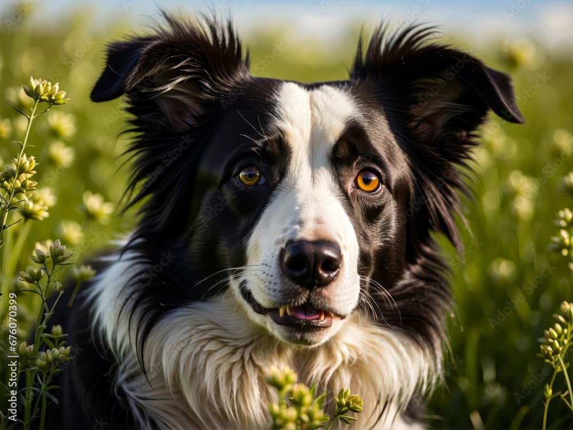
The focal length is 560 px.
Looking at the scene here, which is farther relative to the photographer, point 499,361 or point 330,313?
point 499,361

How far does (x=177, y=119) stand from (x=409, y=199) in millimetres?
1486

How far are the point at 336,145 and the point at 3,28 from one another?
546 cm

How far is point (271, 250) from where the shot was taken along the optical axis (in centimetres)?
263

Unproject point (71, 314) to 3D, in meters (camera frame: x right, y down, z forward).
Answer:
(-1.32, 0.61, 3.46)

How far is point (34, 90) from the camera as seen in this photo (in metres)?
2.40

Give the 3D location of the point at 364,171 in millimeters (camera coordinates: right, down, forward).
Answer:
(422, -235, 3049)

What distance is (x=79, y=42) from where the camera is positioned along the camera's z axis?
6.67m

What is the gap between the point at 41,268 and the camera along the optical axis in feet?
7.65

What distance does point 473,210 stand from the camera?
524 cm

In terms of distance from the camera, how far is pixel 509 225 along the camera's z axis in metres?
4.97

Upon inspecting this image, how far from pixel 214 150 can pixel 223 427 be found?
1.51m

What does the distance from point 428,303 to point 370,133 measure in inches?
43.1

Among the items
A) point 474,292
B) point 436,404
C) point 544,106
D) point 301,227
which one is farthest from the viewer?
point 544,106

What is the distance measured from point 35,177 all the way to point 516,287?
4265mm

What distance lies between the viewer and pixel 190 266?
3225mm

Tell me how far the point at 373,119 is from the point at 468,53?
66 centimetres

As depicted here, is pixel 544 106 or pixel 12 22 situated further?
pixel 544 106

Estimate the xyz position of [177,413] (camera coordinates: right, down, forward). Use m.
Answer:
(-0.57, 1.04, 2.95)

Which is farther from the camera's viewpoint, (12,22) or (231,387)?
(12,22)

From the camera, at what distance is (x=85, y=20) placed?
21.9ft

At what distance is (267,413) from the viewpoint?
3010 millimetres

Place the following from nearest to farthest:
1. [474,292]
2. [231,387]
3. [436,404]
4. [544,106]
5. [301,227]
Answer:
[301,227], [231,387], [436,404], [474,292], [544,106]
